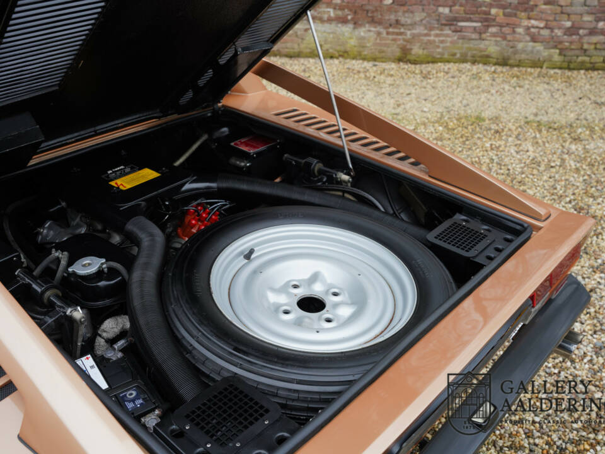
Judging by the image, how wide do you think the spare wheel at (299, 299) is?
About 0.63 meters

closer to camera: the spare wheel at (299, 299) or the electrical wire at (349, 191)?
The spare wheel

